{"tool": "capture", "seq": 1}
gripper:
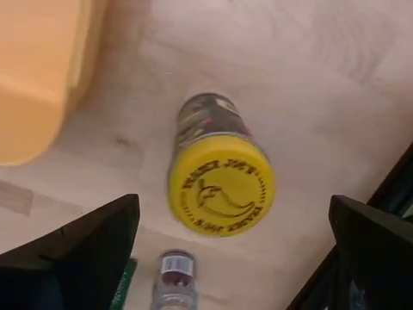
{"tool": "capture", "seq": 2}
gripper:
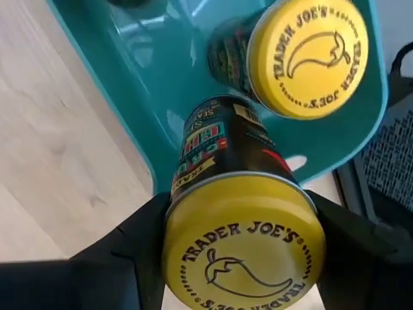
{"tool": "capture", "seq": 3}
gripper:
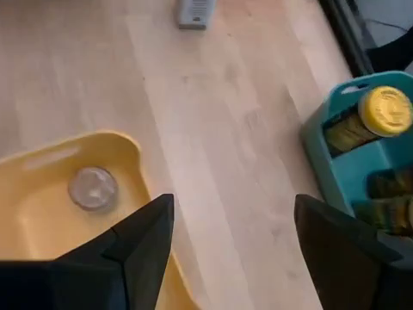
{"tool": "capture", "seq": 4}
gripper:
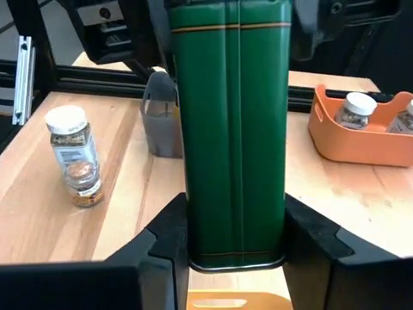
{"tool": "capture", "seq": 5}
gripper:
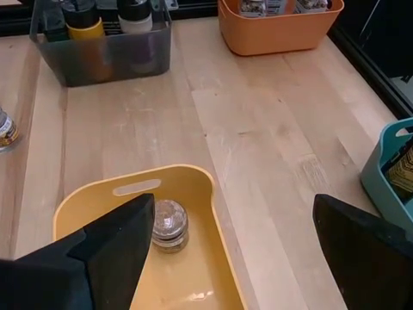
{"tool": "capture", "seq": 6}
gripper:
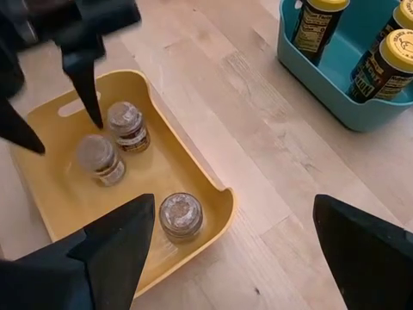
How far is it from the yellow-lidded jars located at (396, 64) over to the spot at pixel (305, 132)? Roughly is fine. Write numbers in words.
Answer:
twelve centimetres
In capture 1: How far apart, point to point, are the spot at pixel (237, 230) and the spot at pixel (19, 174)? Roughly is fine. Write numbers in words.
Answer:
twenty centimetres
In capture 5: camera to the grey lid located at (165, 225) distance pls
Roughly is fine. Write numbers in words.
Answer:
twenty-six centimetres
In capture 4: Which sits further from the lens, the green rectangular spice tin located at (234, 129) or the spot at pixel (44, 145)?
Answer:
the spot at pixel (44, 145)
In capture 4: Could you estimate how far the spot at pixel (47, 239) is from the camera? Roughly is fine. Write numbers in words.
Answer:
thirty-three centimetres
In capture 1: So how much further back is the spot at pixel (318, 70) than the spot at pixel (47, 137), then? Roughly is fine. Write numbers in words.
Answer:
seven centimetres
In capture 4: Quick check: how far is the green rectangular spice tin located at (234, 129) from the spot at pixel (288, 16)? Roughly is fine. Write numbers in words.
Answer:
three centimetres
